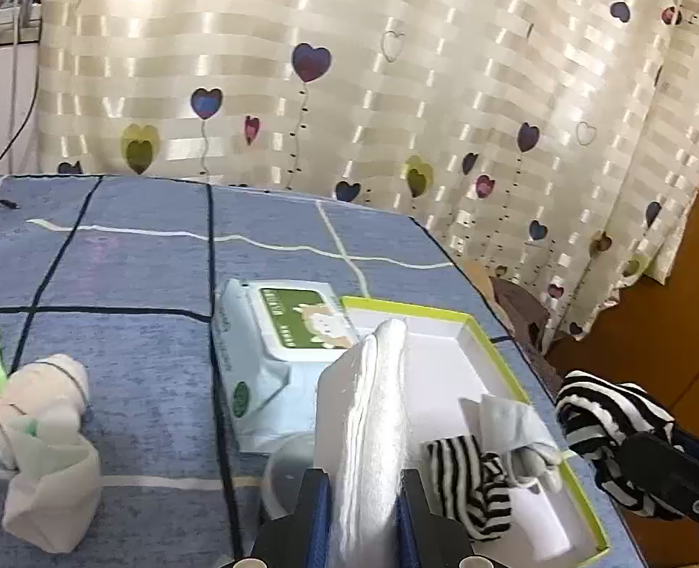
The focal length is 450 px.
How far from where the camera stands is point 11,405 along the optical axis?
0.193m

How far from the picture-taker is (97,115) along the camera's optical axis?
53.7 cm

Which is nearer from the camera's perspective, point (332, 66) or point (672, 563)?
point (332, 66)

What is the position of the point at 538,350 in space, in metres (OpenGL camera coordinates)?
(0.442, -0.142, -0.963)

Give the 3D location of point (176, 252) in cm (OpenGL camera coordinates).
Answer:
(-18.2, 3.9, -44.5)

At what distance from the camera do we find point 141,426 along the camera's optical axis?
0.259 m

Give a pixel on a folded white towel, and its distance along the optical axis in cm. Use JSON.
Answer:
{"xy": [369, 457], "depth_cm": 10.4}

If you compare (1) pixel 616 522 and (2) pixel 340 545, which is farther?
(1) pixel 616 522

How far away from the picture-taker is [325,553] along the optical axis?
3.73 inches

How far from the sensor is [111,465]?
0.228 m

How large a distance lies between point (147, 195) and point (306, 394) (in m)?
0.411

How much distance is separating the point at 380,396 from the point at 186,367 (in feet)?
0.794

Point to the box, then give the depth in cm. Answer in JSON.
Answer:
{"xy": [452, 348], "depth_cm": 45.7}

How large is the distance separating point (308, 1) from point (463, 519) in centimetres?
68.7

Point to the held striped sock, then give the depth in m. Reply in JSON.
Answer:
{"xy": [611, 428], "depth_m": 0.140}

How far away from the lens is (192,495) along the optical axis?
0.232 metres

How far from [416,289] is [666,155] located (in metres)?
0.731

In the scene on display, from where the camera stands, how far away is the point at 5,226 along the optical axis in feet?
1.288

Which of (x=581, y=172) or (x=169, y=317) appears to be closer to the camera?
(x=169, y=317)

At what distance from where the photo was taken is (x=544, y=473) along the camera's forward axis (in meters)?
0.314
